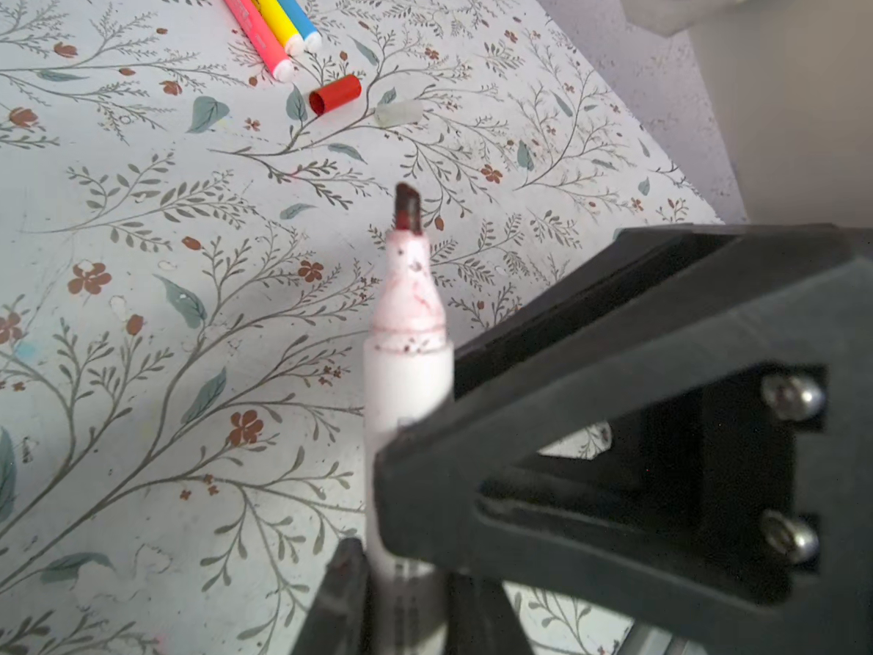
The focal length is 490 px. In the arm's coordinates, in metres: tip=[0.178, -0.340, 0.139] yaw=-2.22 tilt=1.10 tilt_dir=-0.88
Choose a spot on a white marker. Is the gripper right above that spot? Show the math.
White marker: pixel (405, 349)
Going straight down, the gripper lands at: (410, 566)
Offset right in the image ≈ -0.015 m
Offset up in the image ≈ 0.026 m
Image right, in the arm's axes = (cos(yaw), sin(yaw)) = (cos(-2.22), sin(-2.22)) = (-0.605, -0.797)
Image up, in the arm's axes = (-sin(yaw), cos(yaw)) = (0.797, -0.605)
Move = offset right · image right + offset up · image up = -0.015 · (-0.605, -0.797) + 0.026 · (0.797, -0.605) = (0.030, -0.004) m
Target = tip + move = (0.178, -0.340) + (0.030, -0.004) = (0.208, -0.344) m
Distance to move = √(0.030² + (-0.004)²) = 0.030 m
Lined up (within 0.02 m)? 0.030 ≥ 0.02, so no
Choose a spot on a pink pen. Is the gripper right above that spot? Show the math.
Pink pen: pixel (263, 40)
Going straight down, the gripper lands at: (410, 566)
Offset right in the image ≈ -0.053 m
Offset up in the image ≈ 0.304 m
Image right, in the arm's axes = (cos(yaw), sin(yaw)) = (cos(-2.22), sin(-2.22)) = (-0.605, -0.797)
Image up, in the arm's axes = (-sin(yaw), cos(yaw)) = (0.797, -0.605)
Move = offset right · image right + offset up · image up = -0.053 · (-0.605, -0.797) + 0.304 · (0.797, -0.605) = (0.274, -0.142) m
Target = tip + move = (0.178, -0.340) + (0.274, -0.142) = (0.452, -0.482) m
Distance to move = √(0.274² + (-0.142)²) = 0.309 m
Lined up (within 0.02 m)? 0.309 ≥ 0.02, so no
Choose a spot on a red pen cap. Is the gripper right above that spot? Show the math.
Red pen cap: pixel (346, 89)
Going straight down, the gripper lands at: (410, 566)
Offset right in the image ≈ 0.006 m (as if seen from straight overhead; perspective puts the point's pixel left of the landing spot)
Offset up in the image ≈ 0.286 m
Image right, in the arm's axes = (cos(yaw), sin(yaw)) = (cos(-2.22), sin(-2.22)) = (-0.605, -0.797)
Image up, in the arm's axes = (-sin(yaw), cos(yaw)) = (0.797, -0.605)
Move = offset right · image right + offset up · image up = 0.006 · (-0.605, -0.797) + 0.286 · (0.797, -0.605) = (0.224, -0.178) m
Target = tip + move = (0.178, -0.340) + (0.224, -0.178) = (0.402, -0.518) m
Distance to move = √(0.224² + (-0.178)²) = 0.286 m
Lined up (within 0.02 m)? 0.286 ≥ 0.02, so no
